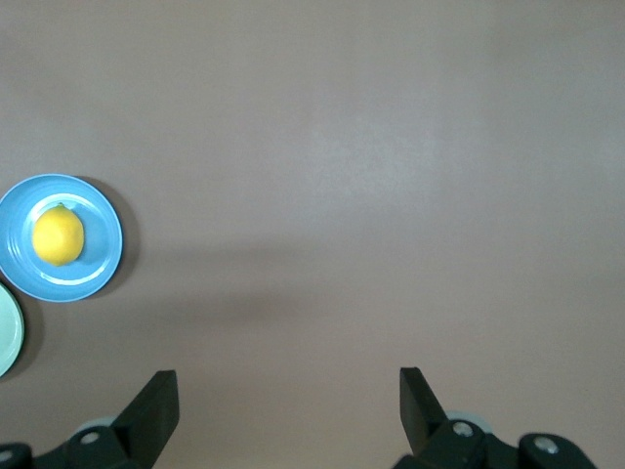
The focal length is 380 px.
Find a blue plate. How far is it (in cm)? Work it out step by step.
Position in the image: (74, 280)
Endpoints: (61, 175), (61, 301)
Size in the image = 301 - 175 = 126 px
Actual size ≈ 19.6 cm
Distance from the camera = focal length * actual size / size in the image = 380 * 19.6 / 126 = 59.1 cm
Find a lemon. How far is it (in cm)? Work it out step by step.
Position in the image: (57, 234)
Endpoints: (39, 256), (77, 218)
Size in the image = sqrt((77 - 39)^2 + (256 - 218)^2) = 54 px
Actual size ≈ 7.4 cm
Distance from the camera = focal length * actual size / size in the image = 380 * 7.4 / 54 = 52.1 cm
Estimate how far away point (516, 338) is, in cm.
63.1
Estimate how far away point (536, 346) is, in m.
0.633
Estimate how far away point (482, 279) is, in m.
0.620
